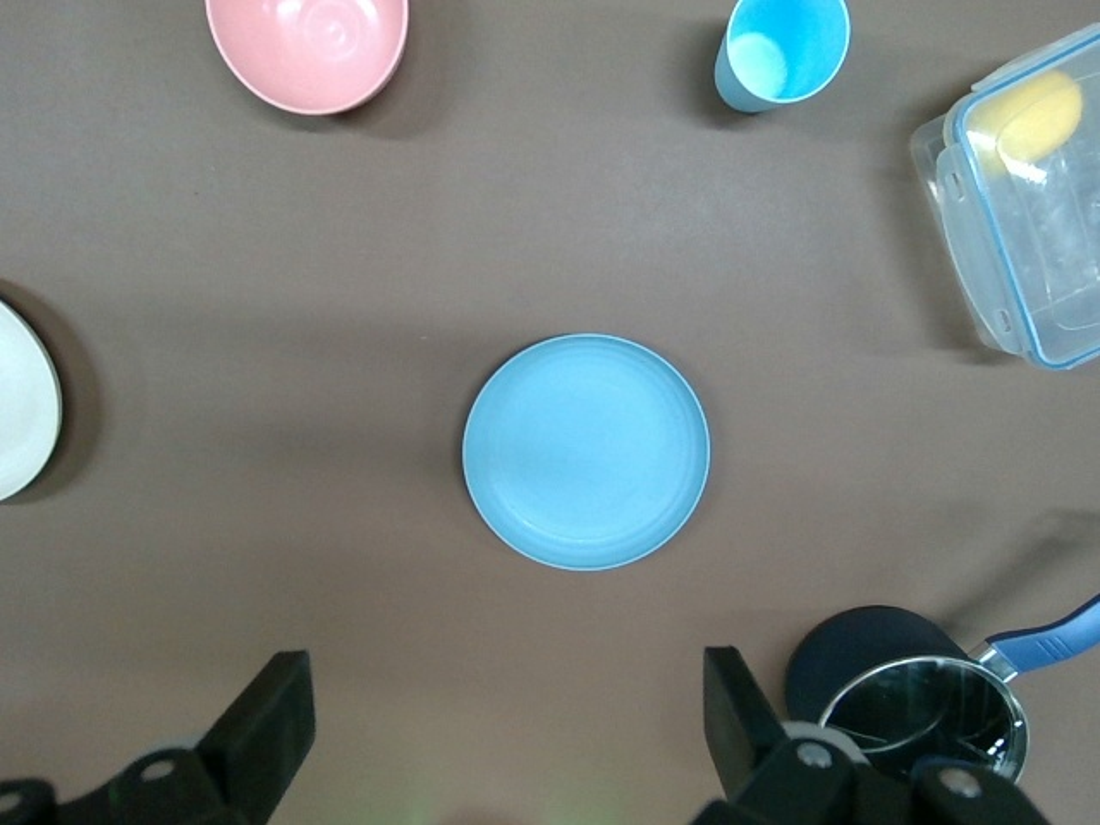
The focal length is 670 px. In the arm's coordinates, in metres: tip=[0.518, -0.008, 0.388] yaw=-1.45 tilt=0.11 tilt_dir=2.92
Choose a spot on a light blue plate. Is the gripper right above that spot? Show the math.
Light blue plate: at (586, 446)
Spot straight below the gripper: (553, 384)
Gap right in the picture ≈ 0.027 m
Gap up in the picture ≈ -0.053 m
Picture right, in the arm's axes = (cos(yaw), sin(yaw)) = (cos(-1.45), sin(-1.45)) = (0.121, -0.993)
Picture up, in the arm's axes = (-sin(yaw), cos(yaw)) = (0.993, 0.121)
Move = gap right · picture right + gap up · picture up = 0.027 · (0.121, -0.993) + (-0.053) · (0.993, 0.121) = (-0.049, -0.033) m
Target = tip + move = (0.518, -0.008) + (-0.049, -0.033) = (0.469, -0.041) m
Length of the move = √((-0.049)² + (-0.033)²) = 0.059 m
Lined up (within 0.02 m)? 0.059 ≥ 0.02, so no
